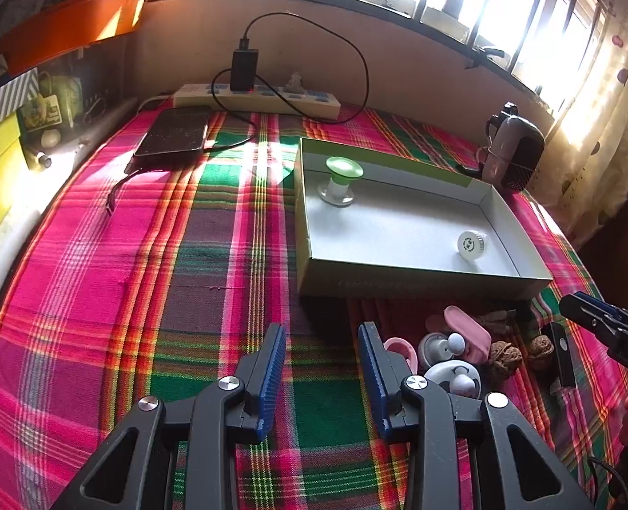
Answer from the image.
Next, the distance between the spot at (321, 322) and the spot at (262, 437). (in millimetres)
95 mm
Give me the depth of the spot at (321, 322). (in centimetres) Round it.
16 cm
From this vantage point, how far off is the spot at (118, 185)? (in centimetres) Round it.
19 cm
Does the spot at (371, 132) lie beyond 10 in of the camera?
yes
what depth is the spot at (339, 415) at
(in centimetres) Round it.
12 cm
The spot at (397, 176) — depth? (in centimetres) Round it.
27 cm
